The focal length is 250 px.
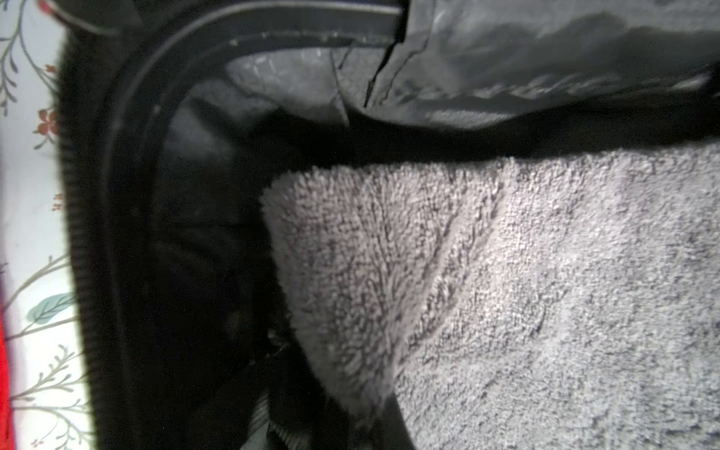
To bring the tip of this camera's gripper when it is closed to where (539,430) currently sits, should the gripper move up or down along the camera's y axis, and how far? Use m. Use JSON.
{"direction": "down", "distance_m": 0.032}

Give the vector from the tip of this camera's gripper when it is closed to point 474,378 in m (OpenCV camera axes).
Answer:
(0.048, 0.008, 0.010)

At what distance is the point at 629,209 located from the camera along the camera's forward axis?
107 mm

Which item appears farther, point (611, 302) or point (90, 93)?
point (611, 302)

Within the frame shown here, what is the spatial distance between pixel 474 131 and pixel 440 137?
0.070 feet

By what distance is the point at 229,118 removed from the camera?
0.077m

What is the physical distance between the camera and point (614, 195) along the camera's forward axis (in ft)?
0.345

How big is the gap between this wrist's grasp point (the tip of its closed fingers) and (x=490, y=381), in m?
0.057

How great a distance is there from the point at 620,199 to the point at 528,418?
95mm

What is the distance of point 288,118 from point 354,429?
92 mm

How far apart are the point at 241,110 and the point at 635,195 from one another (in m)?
0.159

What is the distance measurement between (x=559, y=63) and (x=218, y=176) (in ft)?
0.432

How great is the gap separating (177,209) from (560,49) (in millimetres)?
136

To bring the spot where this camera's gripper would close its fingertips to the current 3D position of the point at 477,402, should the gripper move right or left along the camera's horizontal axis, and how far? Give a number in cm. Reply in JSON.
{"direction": "right", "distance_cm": 5.0}

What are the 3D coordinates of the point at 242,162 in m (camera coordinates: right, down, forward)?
(-0.038, -0.019, 0.082)

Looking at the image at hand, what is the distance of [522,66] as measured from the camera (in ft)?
0.316

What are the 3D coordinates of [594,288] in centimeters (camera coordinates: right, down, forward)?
(10.0, 2.5, 10.7)

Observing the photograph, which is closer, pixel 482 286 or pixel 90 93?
pixel 90 93

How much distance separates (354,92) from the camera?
0.322ft

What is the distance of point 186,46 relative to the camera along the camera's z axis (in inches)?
2.37

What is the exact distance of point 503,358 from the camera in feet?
0.339

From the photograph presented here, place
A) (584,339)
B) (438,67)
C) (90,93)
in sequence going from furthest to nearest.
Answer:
(584,339) > (438,67) > (90,93)

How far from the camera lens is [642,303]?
0.359 ft

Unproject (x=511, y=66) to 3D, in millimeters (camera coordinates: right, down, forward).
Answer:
(57, -56, 95)

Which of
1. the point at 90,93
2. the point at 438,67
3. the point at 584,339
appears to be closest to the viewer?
the point at 90,93

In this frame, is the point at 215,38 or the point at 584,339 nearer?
the point at 215,38

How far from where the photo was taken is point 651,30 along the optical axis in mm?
95
